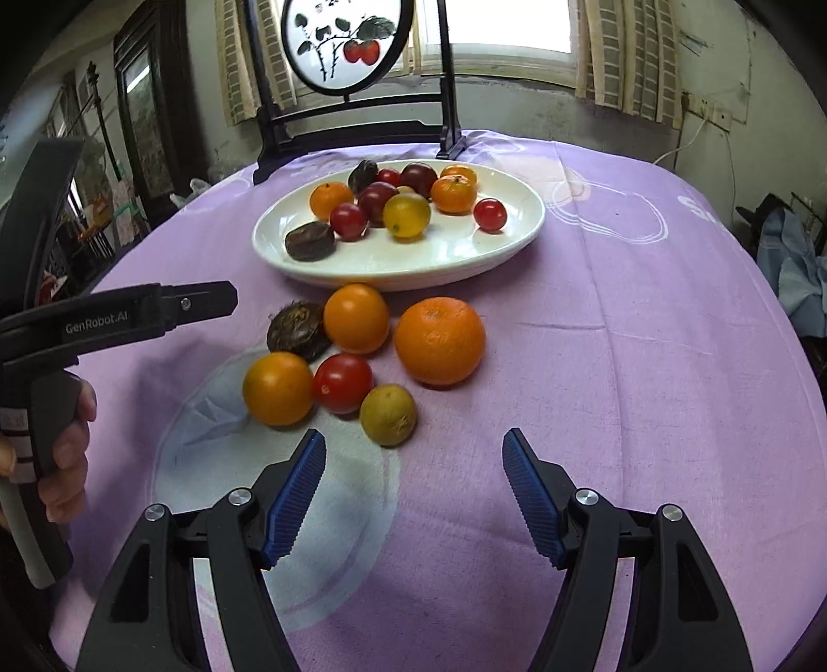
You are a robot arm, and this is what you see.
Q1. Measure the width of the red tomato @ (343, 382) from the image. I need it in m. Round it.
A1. 0.03 m

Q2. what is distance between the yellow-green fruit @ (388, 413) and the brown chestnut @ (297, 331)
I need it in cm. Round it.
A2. 8 cm

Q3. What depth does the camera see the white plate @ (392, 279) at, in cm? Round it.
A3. 18 cm

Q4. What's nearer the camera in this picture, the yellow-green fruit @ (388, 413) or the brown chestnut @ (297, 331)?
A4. The yellow-green fruit

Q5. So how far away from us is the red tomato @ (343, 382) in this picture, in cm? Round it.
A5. 14 cm

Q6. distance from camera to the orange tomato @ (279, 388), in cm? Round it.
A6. 14 cm

